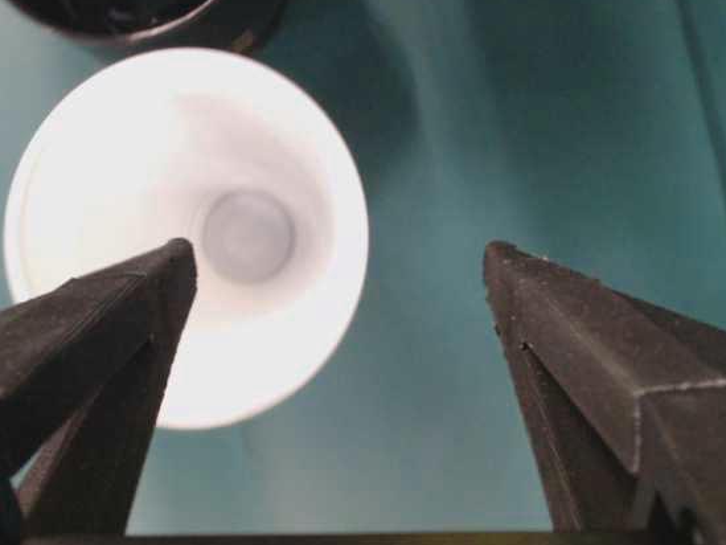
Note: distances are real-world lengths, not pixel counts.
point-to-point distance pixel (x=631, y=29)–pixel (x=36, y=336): 21.6 centimeters.
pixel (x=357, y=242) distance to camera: 19.5 centimeters.
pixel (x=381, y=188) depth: 26.3 centimeters.
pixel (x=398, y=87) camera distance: 26.2 centimeters.
